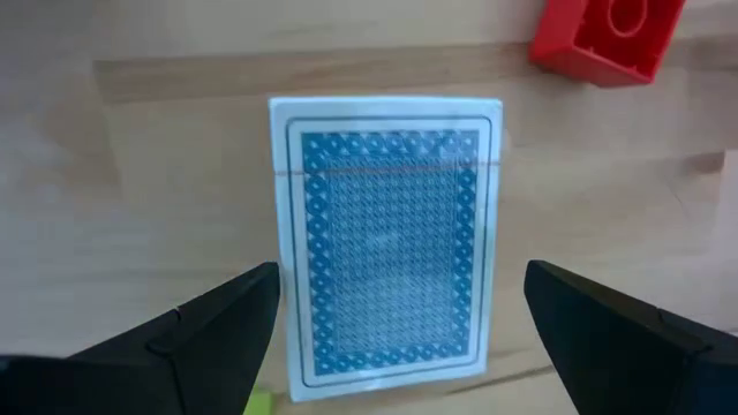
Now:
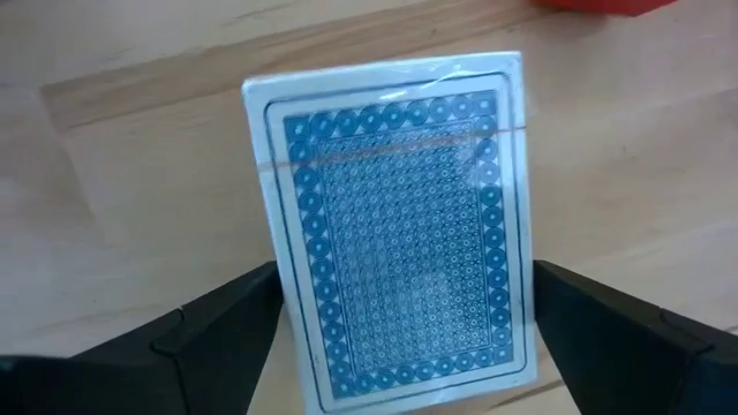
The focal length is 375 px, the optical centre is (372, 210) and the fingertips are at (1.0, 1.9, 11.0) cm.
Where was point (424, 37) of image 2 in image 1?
[439, 76]
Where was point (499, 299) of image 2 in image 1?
[462, 302]
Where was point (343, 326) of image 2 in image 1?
[331, 313]
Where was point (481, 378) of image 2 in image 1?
[439, 367]
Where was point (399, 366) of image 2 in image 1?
[373, 351]
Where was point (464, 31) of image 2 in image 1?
[472, 76]
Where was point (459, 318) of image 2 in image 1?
[428, 316]
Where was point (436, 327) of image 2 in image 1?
[408, 321]
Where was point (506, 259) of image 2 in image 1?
[471, 270]
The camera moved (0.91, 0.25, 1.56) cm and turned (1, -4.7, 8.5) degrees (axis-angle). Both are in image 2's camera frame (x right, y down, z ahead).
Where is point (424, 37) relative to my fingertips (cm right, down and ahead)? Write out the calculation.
Match in image 1: (439, 76)
Lens distortion: small
Corrected for the turn = (439, 76) rotated by (-1, 4.7, -8.5) degrees = (450, 70)
Parallax in y = 70 − 37 = 33 px
Pixels from centre = 70 − 210 = -140 px
Depth = (focal length × move down − pixels from centre × move ahead) ÷ parallax = (375 × 0.25 − (-140) × 1.56) ÷ 33 = (93.75 − (-218.4)) ÷ 33 = 312.15 ÷ 33 = 9.5 cm
Right of the camera = (x − centre x) × depth ÷ focal length = (424 − 372) × 9.5 ÷ 375 = 1.3 cm
Down from the camera = (y − centre y) × depth ÷ focal length = (37 − 210) × 9.5 ÷ 375 = -4.4 cm
From the fingertips = (right, down, depth) − fingertips = (1.3, -4.4, 9.5) − (1.0, 1.9, 11.0) = (0.3, -6.3, -1.5) cm
Would closing now pinch that exact spot? no
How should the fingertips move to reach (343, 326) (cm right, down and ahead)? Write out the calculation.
Match in image 1: (331, 313)
Lens distortion: small
Corrected for the turn = (331, 313) rotated by (-1, 4.7, -8.5) degrees = (378, 322)
Parallax in x = 378 − 343 = 35 px
Pixels from centre = 378 − 372 = 6 px
Depth = (focal length × move right − pixels from centre × move ahead) ÷ parallax = (375 × 0.91 − 6 × 1.56) ÷ 35 = (341.25 − 9.36) ÷ 35 = 331.89 ÷ 35 = 9.5 cm
Right of the camera = (x − centre x) × depth ÷ focal length = (343 − 372) × 9.5 ÷ 375 = -0.7 cm
Down from the camera = (y − centre y) × depth ÷ focal length = (326 − 210) × 9.5 ÷ 375 = 2.9 cm
From the fingertips = (right, down, depth) − fingertips = (-0.7, 2.9, 9.5) − (1.0, 1.9, 11.0) = (-1.7, 1.0, -1.5) cm
Would closing now pinch that exact spot? yes
